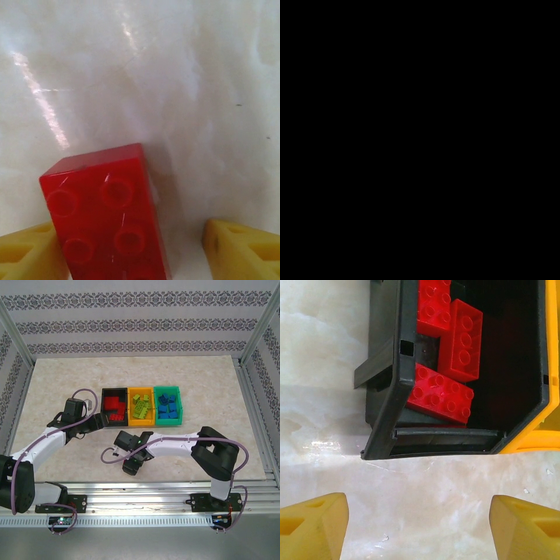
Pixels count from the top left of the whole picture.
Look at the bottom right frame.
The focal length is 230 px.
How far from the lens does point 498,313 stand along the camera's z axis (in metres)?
0.198

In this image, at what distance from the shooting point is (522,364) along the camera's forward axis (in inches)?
6.92

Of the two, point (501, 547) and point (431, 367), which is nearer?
point (501, 547)

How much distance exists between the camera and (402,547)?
184 mm

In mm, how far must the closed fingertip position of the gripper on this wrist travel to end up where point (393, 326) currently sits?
84

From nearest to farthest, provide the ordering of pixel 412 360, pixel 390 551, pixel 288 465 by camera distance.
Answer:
pixel 412 360
pixel 288 465
pixel 390 551

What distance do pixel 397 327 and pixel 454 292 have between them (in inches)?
6.00

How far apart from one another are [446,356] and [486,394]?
0.050m

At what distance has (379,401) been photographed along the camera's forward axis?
0.467 ft

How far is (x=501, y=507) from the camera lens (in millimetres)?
82

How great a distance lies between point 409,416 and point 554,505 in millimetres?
243

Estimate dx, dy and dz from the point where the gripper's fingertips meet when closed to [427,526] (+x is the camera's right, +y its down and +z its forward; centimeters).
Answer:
(0.7, 5.7, 10.5)

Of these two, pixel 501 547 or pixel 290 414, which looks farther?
pixel 290 414

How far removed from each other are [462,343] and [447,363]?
2.4 centimetres

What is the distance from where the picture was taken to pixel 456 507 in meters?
0.215

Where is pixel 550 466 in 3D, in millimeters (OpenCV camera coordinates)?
(171, 62, 300)

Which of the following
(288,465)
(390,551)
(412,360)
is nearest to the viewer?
(412,360)

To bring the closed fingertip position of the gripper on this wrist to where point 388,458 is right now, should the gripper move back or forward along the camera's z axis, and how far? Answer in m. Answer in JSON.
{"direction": "forward", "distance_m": 0.055}

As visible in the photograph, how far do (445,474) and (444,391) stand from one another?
0.077 m

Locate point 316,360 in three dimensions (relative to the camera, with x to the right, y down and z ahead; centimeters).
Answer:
(-7.2, -4.1, 15.9)

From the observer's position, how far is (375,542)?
173 mm

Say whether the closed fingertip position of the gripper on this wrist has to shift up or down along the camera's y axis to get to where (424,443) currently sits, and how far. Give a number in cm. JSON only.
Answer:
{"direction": "up", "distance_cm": 1.9}

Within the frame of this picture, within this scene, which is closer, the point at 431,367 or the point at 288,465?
the point at 288,465

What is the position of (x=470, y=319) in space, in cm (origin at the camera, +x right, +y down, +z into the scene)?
(4.5, -9.0, 20.4)

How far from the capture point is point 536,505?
0.080 m

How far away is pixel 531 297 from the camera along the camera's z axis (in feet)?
0.561

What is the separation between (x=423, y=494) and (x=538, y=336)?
15.2 cm
